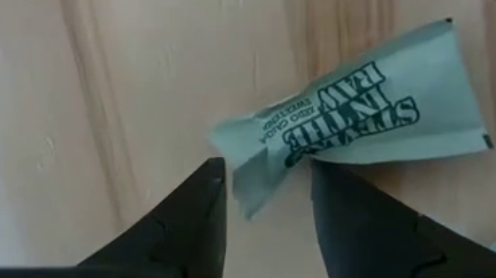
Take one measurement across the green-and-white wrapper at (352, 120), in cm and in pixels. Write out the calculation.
Physical size ≈ 5.8 cm
Opposite edges: (227, 161), (467, 83)
Apparent size = √((467 - 227)² + (161 - 83)²) = 252 px
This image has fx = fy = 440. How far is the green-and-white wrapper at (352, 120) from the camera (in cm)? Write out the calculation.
Distance from the camera = focal length × physical size / apparent size = 440 × 5.8 / 252 = 10.1 cm
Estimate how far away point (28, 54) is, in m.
0.12
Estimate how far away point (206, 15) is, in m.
0.11
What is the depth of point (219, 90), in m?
0.11
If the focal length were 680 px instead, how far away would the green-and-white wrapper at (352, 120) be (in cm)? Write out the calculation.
Distance from the camera = focal length × physical size / apparent size = 680 × 5.8 / 252 = 15.7 cm
